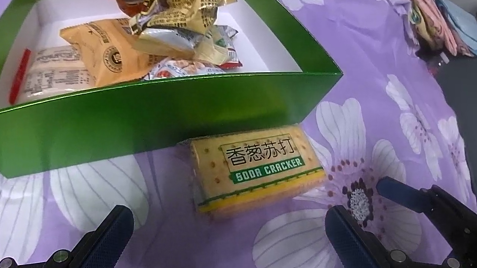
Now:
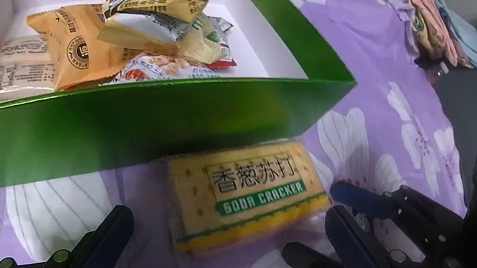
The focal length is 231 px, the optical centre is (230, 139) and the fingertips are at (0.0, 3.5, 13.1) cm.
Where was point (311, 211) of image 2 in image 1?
[309, 182]
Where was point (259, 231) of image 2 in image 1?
[265, 196]
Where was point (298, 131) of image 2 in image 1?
[297, 118]
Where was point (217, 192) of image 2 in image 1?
[230, 165]
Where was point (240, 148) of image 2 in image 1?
[248, 131]
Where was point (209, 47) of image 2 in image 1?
[219, 52]
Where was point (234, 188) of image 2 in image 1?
[243, 162]
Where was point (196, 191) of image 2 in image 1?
[214, 165]
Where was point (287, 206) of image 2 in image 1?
[289, 176]
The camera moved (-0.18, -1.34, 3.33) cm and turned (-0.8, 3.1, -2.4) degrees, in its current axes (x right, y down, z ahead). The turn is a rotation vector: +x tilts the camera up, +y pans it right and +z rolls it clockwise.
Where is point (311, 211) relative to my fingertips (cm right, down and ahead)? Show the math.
Match in image 1: (309, 182)
Lens distortion: too large to triangulate
Depth by eye ≈ 13.8 cm
Right of the camera ≈ 5.2 cm
Down from the camera ≈ 4.6 cm
From the fingertips = (right, down, depth) - fingertips = (5.2, 4.6, 13.8) - (0.0, 3.5, 13.1) = (5.2, 1.1, 0.7) cm
Would closing now pinch that exact spot? no
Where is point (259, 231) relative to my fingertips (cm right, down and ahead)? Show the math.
Match in image 1: (265, 196)
Lens distortion: too large to triangulate
Depth by eye ≈ 11.9 cm
Right of the camera ≈ 1.6 cm
Down from the camera ≈ 5.0 cm
From the fingertips = (right, down, depth) - fingertips = (1.6, 5.0, 11.9) - (0.0, 3.5, 13.1) = (1.6, 1.5, -1.2) cm
Would closing now pinch that exact spot? maybe
